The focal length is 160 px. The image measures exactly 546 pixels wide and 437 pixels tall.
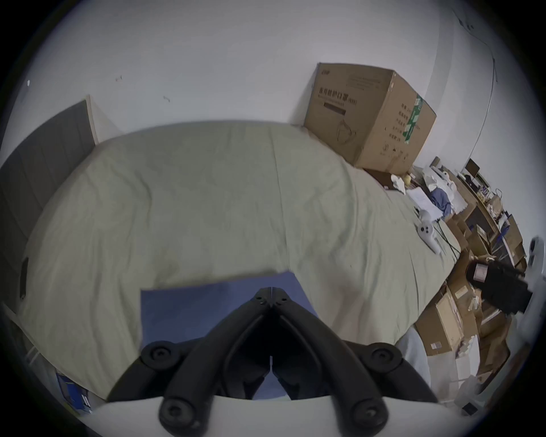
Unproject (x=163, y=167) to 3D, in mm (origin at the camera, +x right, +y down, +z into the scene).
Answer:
(-338, -159, 409)

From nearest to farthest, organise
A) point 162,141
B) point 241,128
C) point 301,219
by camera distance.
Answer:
point 301,219 < point 162,141 < point 241,128

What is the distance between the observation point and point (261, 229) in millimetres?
314

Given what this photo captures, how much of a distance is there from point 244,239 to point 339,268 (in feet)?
0.617

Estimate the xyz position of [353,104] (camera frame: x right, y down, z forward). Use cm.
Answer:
(37.9, -54.3, 57.6)

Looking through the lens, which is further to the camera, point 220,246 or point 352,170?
point 352,170

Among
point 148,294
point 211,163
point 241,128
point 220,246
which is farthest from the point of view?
point 241,128

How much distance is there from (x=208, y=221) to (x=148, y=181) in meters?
0.249

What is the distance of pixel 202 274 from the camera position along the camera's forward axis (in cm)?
23.1

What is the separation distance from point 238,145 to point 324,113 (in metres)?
0.594

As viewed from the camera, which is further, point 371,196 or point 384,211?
point 371,196

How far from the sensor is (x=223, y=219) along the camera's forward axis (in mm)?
314

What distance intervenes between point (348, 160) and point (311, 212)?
491 mm

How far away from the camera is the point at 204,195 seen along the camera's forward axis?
0.353m

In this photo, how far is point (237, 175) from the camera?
42.8 cm

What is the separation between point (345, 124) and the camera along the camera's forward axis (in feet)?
2.163

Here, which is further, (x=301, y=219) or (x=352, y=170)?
(x=352, y=170)

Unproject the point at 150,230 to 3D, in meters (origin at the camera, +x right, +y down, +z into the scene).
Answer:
(-0.243, 0.021, 0.260)

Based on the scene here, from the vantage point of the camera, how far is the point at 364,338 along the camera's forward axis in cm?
19.4

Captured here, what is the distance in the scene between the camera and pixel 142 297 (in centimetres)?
17.2

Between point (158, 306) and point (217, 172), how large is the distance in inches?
14.26

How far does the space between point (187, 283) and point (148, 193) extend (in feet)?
0.877

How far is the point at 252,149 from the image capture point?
0.567 meters
